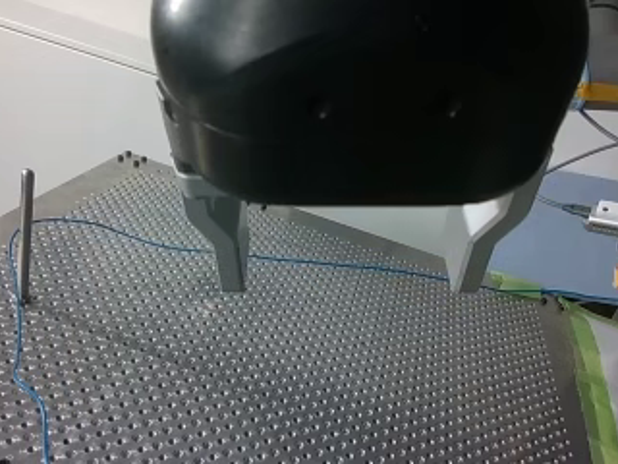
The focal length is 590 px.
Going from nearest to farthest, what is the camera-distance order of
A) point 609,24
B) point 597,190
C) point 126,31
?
point 609,24 → point 597,190 → point 126,31

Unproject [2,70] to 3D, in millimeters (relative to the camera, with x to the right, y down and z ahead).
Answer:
(-818, -431, 1585)

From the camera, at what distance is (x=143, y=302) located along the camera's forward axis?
2.293 ft

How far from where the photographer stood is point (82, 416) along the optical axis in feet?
1.735

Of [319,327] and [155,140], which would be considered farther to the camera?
[155,140]

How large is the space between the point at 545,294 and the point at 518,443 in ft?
1.370

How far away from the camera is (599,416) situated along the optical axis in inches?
28.90

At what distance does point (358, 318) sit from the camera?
79.2 cm

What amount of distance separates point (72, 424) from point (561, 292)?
812 millimetres

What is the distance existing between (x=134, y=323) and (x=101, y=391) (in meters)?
0.111

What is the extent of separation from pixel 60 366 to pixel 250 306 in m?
0.246

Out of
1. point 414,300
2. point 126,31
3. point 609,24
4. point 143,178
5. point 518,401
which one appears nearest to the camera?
point 609,24

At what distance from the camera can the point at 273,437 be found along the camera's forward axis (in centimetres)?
56.4

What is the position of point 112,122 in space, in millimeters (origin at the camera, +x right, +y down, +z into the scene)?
(-522, -290, 1573)

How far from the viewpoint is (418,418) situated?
0.642 metres

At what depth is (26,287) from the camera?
2.100 feet

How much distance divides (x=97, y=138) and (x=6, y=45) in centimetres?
32.2

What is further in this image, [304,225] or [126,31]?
[126,31]

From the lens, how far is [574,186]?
1419mm

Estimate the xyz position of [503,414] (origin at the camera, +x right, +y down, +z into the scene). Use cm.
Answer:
(22.8, 21.5, 68.7)

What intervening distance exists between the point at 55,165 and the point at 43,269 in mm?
1068

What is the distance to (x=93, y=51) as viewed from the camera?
1.513 m

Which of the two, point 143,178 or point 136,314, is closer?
point 136,314
